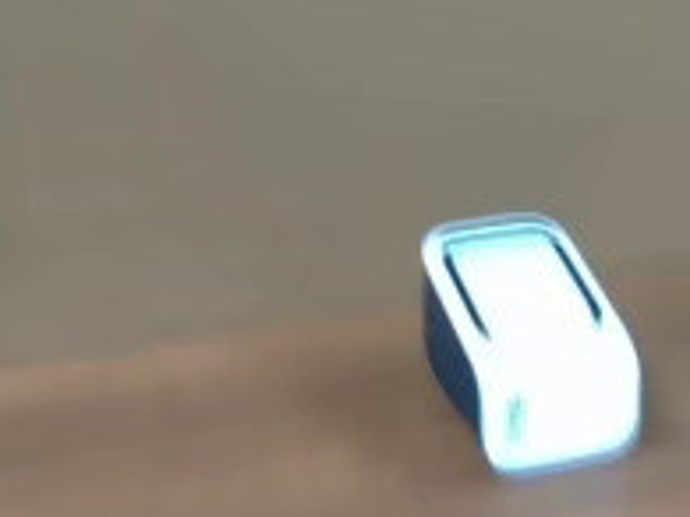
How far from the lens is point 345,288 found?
2.453 feet

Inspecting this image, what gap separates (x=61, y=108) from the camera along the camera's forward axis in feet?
2.129

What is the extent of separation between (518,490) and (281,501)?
12.0 centimetres

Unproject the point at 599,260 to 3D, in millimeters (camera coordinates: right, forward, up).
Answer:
(177, 794, -2)

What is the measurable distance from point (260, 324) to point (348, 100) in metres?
0.155

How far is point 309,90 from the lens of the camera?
0.683 meters

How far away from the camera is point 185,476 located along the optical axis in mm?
593

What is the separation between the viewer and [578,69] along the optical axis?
28.54 inches

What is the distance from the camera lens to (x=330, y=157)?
2.316ft

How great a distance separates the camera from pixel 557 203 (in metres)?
0.764

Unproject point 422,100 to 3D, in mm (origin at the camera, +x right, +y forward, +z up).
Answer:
(48, 706, 95)

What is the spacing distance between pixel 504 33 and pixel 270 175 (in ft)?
0.541

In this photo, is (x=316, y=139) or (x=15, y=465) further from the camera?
(x=316, y=139)

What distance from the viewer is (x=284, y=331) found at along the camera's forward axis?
72.9 cm

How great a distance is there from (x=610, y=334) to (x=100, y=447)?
27.7 centimetres

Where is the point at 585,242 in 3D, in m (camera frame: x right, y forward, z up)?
(0.164, 0.783, 0.010)

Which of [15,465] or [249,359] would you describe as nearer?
[15,465]

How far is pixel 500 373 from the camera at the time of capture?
0.570 m

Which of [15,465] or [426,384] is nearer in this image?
[15,465]

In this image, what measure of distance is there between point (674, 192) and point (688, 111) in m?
0.058

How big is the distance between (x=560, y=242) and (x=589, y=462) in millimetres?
125
